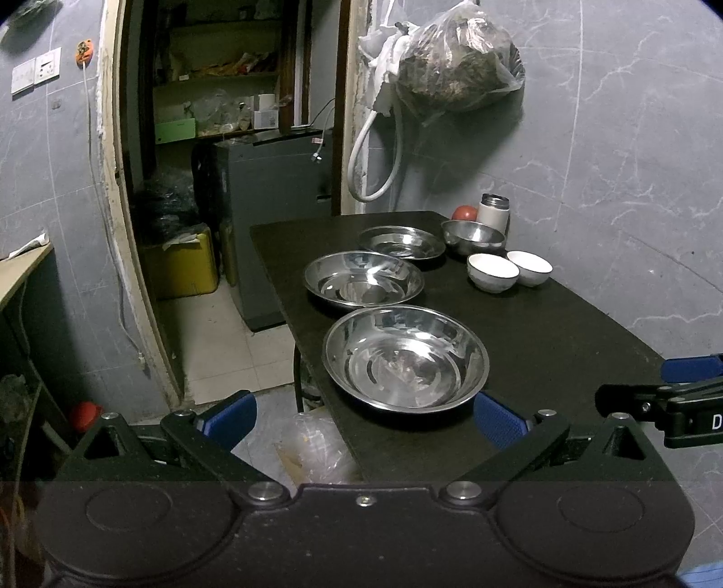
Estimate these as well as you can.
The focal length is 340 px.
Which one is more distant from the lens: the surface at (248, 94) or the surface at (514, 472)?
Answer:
The surface at (248, 94)
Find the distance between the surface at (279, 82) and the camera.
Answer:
Roughly 1.66 meters
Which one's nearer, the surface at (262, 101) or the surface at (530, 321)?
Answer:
The surface at (530, 321)
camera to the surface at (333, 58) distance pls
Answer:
Roughly 1.26 meters
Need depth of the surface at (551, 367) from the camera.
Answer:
Roughly 0.36 meters
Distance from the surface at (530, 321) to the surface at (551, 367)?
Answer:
Roughly 0.10 meters
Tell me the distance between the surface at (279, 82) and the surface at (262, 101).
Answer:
Roughly 0.17 meters
